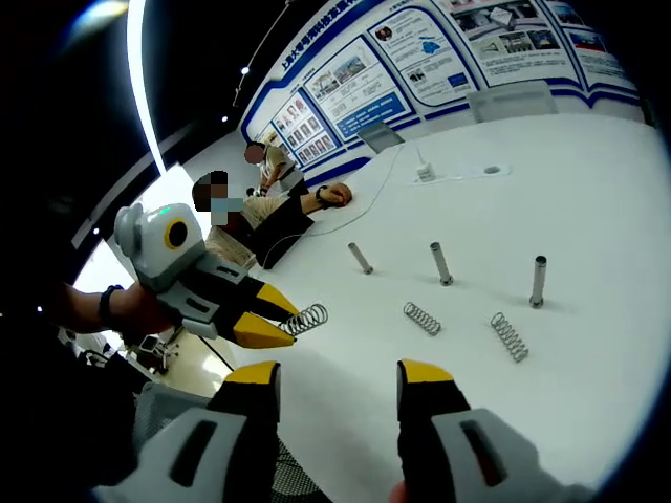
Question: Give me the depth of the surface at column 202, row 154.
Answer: 361.6 centimetres

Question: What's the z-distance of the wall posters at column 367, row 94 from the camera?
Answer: 193.5 centimetres

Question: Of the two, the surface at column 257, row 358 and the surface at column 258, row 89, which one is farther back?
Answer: the surface at column 258, row 89

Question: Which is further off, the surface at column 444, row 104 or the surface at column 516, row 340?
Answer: the surface at column 444, row 104

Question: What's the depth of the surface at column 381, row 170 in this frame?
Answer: 81.4 centimetres

